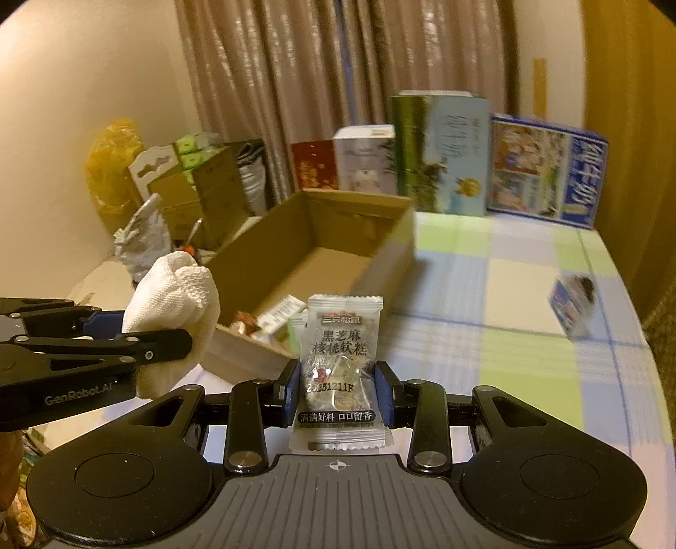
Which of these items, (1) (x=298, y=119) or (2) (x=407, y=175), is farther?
(1) (x=298, y=119)

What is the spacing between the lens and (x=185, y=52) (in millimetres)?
1349

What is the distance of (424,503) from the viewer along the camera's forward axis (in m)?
0.045

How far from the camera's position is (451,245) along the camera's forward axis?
1.894 ft

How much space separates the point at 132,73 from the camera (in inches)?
46.81

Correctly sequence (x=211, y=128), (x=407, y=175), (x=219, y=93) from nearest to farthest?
(x=407, y=175) → (x=219, y=93) → (x=211, y=128)

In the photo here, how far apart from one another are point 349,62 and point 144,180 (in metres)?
1.120

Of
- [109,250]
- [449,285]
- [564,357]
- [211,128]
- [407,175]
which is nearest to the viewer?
[564,357]

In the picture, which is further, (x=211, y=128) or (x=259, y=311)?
(x=211, y=128)

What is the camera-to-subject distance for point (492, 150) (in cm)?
57.1

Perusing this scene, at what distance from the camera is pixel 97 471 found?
4.1 cm

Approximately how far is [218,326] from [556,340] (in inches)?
17.32

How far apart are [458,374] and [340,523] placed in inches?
14.38

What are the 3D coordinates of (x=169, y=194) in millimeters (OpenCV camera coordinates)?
(-695, -406, 1137)

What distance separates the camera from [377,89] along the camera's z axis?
1.281 metres

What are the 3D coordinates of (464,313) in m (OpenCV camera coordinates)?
(0.188, 0.031, 0.444)

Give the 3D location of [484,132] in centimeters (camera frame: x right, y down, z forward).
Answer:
(29.1, -31.8, 52.0)

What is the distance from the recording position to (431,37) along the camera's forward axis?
3.334ft

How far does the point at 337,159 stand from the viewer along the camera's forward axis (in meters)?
0.666

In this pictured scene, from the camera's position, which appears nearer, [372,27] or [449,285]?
[449,285]

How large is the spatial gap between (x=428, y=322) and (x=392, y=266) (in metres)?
0.098

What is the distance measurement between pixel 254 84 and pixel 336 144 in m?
1.191

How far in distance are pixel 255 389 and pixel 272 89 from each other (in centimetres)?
176.3
